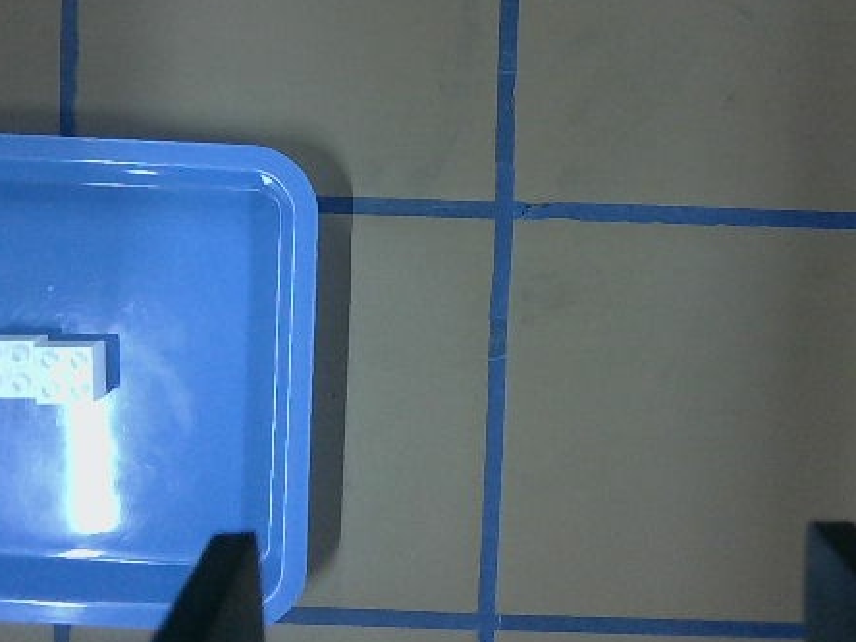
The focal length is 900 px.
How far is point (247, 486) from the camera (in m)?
0.516
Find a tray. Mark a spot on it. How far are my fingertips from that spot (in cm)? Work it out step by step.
Where the fingertips would meet: at (526, 546), depth ≈ 16.0 cm
Tray: at (14, 511), depth ≈ 51.7 cm
Ahead = object depth − fingertip depth = 51.7 − 16.0 = 35.7 cm
Right of the fingertips ≈ -27.0 cm
Down from the fingertips ≈ 10.9 cm
Straight-line distance = √(ahead² + right² + down²) = √(35.7² + (-27.0)² + 10.9²) = 46.1 cm
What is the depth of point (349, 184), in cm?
50.6
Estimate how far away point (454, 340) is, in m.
0.512
